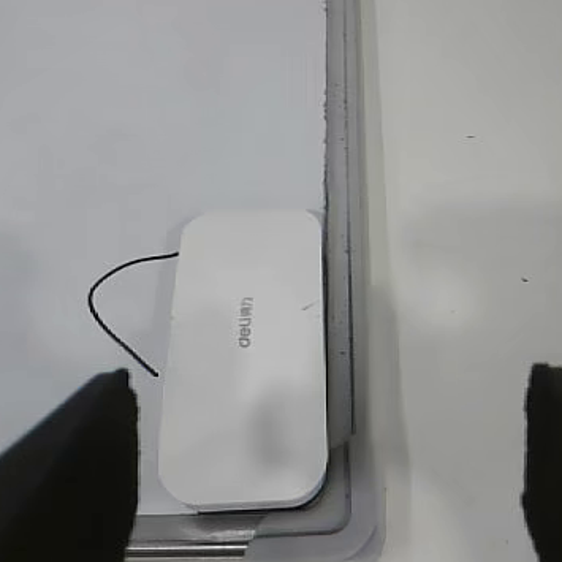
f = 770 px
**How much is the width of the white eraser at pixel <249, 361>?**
6.1 centimeters

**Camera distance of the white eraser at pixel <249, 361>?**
29.8 centimeters

